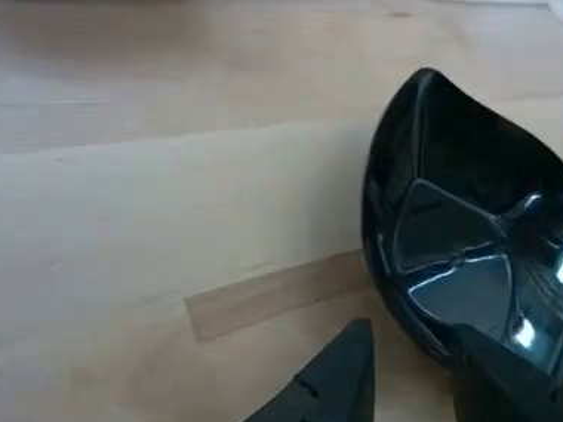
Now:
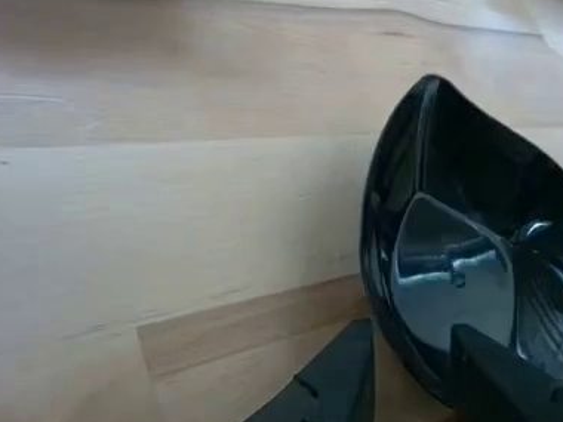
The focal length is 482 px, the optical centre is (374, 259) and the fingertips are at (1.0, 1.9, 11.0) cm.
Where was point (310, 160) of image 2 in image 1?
[326, 143]
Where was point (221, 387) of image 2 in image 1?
[260, 347]
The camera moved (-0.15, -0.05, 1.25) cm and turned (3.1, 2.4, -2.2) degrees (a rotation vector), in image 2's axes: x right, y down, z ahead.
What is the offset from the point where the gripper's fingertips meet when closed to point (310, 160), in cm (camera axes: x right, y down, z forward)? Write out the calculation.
Same point in image 1: (326, 143)
Lens distortion: small
Without the rotation = (326, 143) rotated by (-3.1, -2.4, 2.2) degrees = (310, 168)
Parallax in y = 168 - 160 = 8 px, too small to triangulate
Estimated depth ≈ 13.7 cm
Right of the camera = (x - centre x) · depth / focal length = (310 - 374) · 13.7 / 482 = -1.8 cm
Down from the camera = (y - centre y) · depth / focal length = (160 - 259) · 13.7 / 482 = -2.8 cm
Offset = (right, down, depth) - fingertips = (-1.8, -2.8, 13.7) - (1.0, 1.9, 11.0) = (-2.8, -4.7, 2.7) cm
Between the fingers? no
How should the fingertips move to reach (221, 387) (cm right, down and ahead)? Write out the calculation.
Same point in image 1: (260, 347)
Lens distortion: small
Without the rotation = (260, 347) rotated by (-3.1, -2.4, 2.2) degrees = (233, 370)
Parallax in y = 370 - 387 = -17 px
Pixels from centre = 370 - 259 = 111 px
Depth = (focal length · move down - pixels from centre · move ahead) / parallax = (482 · (-0.05) - 111 · 1.25) / (-17) = (-24.1 - 138.75) / (-17) = -162.85 / (-17) = 9.6 cm
Right of the camera = (x - centre x) · depth / focal length = (221 - 374) · 9.6 / 482 = -3.0 cm
Down from the camera = (y - centre y) · depth / focal length = (387 - 259) · 9.6 / 482 = 2.5 cm
Offset = (right, down, depth) - fingertips = (-3.0, 2.5, 9.6) - (1.0, 1.9, 11.0) = (-4.0, 0.6, -1.4) cm
Between the fingers? maybe
